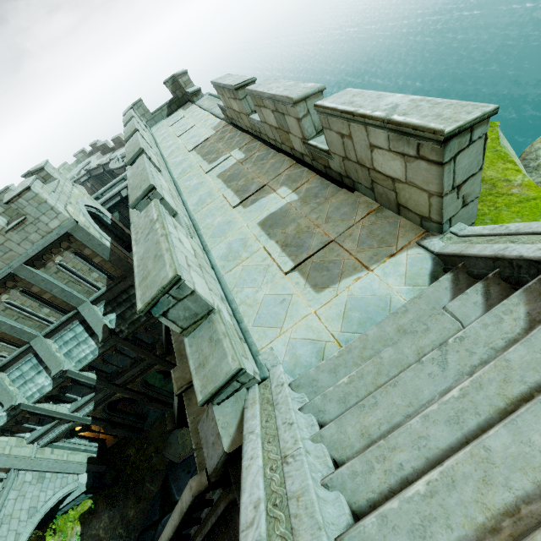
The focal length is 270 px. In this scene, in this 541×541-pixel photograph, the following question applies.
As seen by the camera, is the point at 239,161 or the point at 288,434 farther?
the point at 239,161

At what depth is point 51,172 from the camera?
13422 mm

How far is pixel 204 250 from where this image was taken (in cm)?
542

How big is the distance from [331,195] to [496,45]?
91.0 m

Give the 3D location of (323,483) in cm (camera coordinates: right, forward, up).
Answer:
(34, 172, -135)

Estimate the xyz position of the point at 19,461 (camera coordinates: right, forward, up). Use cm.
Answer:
(-1492, 1605, -1136)

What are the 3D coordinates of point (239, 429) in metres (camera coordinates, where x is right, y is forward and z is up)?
(-0.33, 2.87, -1.69)

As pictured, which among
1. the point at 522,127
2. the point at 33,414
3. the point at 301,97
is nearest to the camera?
the point at 301,97

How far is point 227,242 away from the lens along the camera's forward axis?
530 cm

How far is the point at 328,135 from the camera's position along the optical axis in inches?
166

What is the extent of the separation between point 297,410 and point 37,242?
14.8 metres

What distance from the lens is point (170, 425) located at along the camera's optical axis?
9.84 meters

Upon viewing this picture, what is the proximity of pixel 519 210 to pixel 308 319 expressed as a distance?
317 centimetres

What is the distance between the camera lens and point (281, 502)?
168 centimetres

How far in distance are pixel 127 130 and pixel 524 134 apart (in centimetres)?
5517

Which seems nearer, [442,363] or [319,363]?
[442,363]

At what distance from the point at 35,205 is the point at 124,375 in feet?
37.1

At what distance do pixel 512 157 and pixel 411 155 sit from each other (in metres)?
2.81

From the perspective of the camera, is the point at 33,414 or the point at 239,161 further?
the point at 33,414

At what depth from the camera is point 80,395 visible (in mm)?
17375

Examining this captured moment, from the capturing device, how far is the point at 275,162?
21.1ft

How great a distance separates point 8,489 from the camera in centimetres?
1520

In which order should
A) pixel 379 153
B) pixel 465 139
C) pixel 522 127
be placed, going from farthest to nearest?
pixel 522 127 → pixel 379 153 → pixel 465 139
